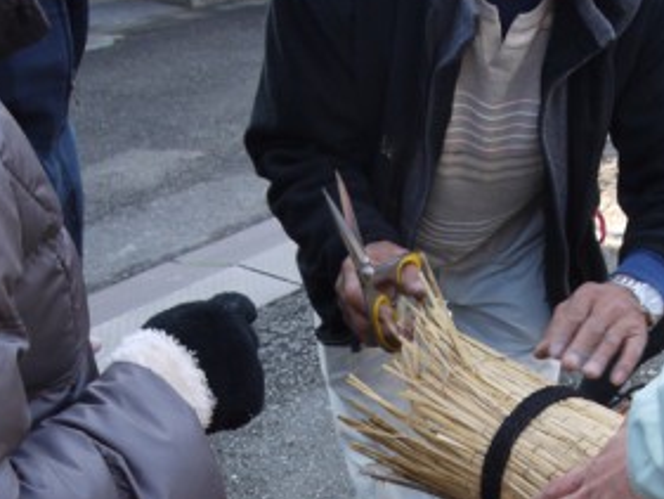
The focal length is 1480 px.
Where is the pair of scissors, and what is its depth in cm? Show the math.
Pixel: (369, 266)
Edge pixels: (336, 173), (400, 346)
Apparent size = √((400 - 336)² + (346 - 173)²) = 184 px
Real size ≈ 19.0 cm
Distance from the camera = focal length · real size / apparent size = 1480 · 19.0 / 184 = 152.8 cm
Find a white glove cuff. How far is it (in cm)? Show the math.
Pixel: (171, 367)
Edge pixels: (128, 334), (213, 407)
Apparent size = √((213 - 128)² + (407 - 334)²) = 112 px
Real size ≈ 9.2 cm
Distance from the camera = focal length · real size / apparent size = 1480 · 9.2 / 112 = 121.6 cm
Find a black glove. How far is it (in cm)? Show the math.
Pixel: (220, 353)
Edge pixels: (197, 303), (251, 419)
Apparent size = √((251 - 197)² + (419 - 303)²) = 128 px
Real size ≈ 10.9 cm
Distance from the camera = focal length · real size / apparent size = 1480 · 10.9 / 128 = 126.0 cm
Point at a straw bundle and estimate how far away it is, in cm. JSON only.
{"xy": [532, 459], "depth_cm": 131.7}
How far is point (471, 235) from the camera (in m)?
1.780
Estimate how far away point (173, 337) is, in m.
1.251
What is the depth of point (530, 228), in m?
1.833
